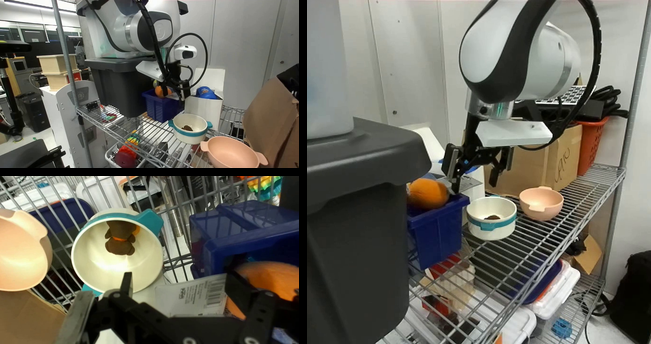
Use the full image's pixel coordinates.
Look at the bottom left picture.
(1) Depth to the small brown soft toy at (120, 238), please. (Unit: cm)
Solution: The distance between the lens and the small brown soft toy at (120, 238) is 24.6 cm.
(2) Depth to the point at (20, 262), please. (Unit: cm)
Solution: The distance between the lens and the point at (20, 262) is 27.1 cm.
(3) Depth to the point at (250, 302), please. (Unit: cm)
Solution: The distance between the lens and the point at (250, 302) is 12.0 cm.
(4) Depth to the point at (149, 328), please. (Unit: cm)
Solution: The distance between the lens and the point at (149, 328) is 8.0 cm.
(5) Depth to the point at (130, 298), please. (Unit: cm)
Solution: The distance between the lens and the point at (130, 298) is 10.7 cm.
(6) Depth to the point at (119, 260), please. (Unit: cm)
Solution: The distance between the lens and the point at (119, 260) is 27.1 cm.
